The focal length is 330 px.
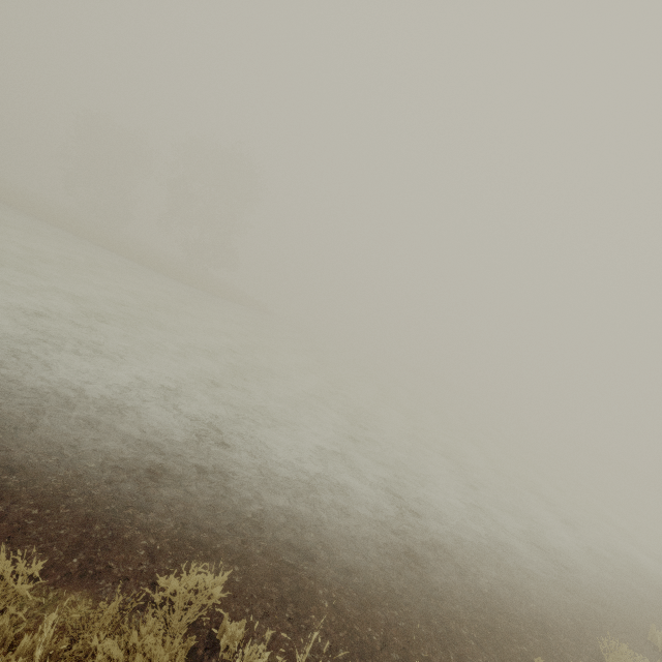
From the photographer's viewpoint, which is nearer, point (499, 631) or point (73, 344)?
point (499, 631)

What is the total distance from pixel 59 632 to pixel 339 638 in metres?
3.00

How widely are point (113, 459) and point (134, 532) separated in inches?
60.9

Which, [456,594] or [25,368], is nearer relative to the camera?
[456,594]

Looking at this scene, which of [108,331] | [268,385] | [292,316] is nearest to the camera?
[108,331]

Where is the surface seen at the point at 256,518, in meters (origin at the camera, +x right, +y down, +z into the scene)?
(-1.24, 3.12, 5.49)

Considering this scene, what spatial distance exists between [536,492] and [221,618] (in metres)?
17.9

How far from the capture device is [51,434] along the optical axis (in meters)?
5.20

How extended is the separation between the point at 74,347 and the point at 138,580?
7147 millimetres

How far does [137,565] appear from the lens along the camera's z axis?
151 inches

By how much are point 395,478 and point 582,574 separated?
228 inches

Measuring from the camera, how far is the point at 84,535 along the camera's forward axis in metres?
3.88

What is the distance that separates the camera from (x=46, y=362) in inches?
285

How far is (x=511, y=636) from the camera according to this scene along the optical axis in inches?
219

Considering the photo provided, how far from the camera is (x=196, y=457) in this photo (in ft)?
20.9

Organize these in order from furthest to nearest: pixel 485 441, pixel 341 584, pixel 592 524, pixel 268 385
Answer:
pixel 485 441 → pixel 592 524 → pixel 268 385 → pixel 341 584

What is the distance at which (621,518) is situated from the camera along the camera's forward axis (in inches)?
807

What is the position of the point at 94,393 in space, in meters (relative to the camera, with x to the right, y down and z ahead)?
(-4.94, 1.31, 6.91)

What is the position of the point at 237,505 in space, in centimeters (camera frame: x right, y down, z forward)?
(-158, 295, 560)

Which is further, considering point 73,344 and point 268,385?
point 268,385

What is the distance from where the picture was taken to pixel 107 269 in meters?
20.9
